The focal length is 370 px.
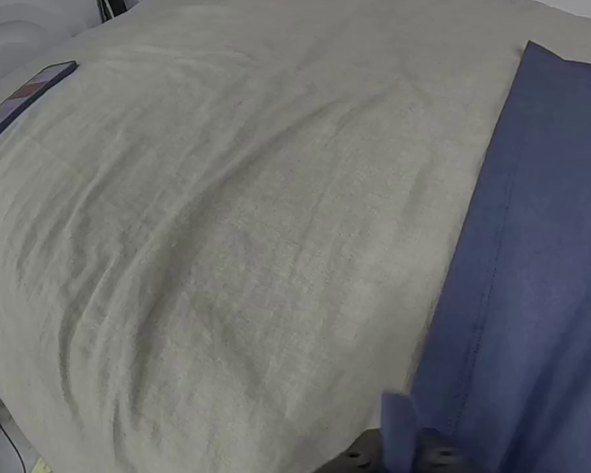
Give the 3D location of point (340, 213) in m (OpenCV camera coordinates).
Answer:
(0.022, -0.011, 0.179)

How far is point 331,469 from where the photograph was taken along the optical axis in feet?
0.26

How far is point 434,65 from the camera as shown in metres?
0.30

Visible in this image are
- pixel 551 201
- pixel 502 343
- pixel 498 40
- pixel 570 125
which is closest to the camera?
pixel 502 343

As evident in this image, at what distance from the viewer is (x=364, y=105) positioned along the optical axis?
0.25 metres

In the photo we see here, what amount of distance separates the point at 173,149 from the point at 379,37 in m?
0.25

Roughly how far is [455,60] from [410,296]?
0.891ft

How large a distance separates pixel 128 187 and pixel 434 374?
0.656 ft

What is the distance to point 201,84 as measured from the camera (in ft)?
1.01

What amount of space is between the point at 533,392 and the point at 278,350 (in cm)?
10.0

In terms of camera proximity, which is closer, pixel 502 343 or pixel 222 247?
pixel 502 343

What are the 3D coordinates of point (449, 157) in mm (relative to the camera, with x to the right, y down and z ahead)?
(88, -48, 201)

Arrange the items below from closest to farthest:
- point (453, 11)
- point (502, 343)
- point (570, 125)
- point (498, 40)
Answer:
point (502, 343) → point (570, 125) → point (498, 40) → point (453, 11)

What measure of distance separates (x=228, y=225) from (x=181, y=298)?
0.145 ft

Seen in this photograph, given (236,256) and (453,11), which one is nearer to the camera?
(236,256)

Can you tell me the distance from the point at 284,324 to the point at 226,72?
259mm

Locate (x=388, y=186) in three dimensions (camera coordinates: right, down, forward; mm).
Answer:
(48, -27, 189)

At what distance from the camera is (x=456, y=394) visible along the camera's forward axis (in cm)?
11.6

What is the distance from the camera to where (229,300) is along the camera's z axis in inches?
6.09

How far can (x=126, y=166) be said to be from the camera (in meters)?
0.24

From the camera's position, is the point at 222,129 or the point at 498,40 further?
the point at 498,40

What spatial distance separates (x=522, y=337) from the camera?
0.12 meters

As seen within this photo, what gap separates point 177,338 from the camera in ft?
0.48
